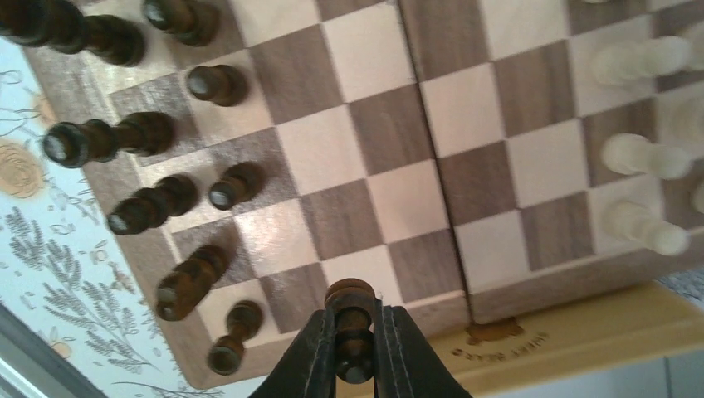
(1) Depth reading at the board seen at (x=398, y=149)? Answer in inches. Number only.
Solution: 5.7
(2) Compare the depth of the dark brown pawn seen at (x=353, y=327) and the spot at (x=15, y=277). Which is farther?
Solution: spot at (x=15, y=277)
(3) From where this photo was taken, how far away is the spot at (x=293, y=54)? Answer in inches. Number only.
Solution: 5.3
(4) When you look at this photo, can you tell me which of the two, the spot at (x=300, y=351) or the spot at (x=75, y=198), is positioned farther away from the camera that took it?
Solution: spot at (x=75, y=198)
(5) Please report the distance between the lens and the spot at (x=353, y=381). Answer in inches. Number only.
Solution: 3.4
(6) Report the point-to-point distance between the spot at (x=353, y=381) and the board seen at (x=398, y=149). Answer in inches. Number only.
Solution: 3.5
